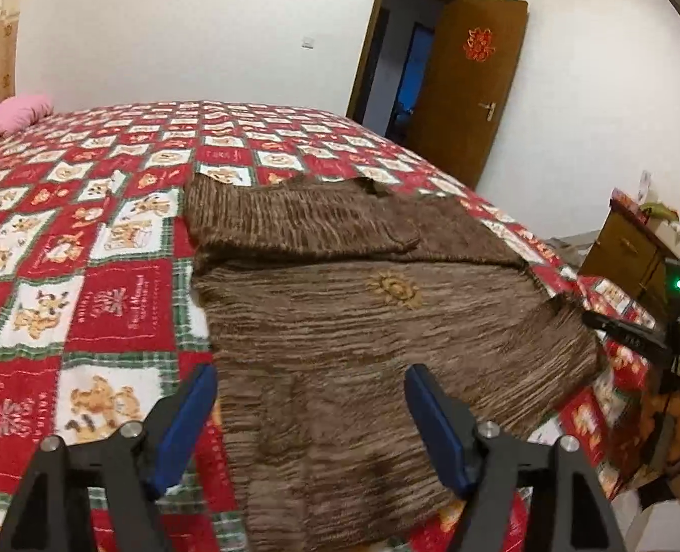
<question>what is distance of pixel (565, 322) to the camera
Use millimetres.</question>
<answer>Around 320 millimetres.</answer>
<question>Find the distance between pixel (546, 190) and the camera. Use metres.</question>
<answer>It's 1.797 metres away.</answer>
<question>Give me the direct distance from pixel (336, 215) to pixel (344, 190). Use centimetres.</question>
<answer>It comes to 13.0 centimetres.</answer>
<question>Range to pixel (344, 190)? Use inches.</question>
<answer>18.2 inches from the camera.</answer>
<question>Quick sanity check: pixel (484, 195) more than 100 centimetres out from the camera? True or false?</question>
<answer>true</answer>
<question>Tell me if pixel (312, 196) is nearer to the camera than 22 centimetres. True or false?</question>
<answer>false</answer>
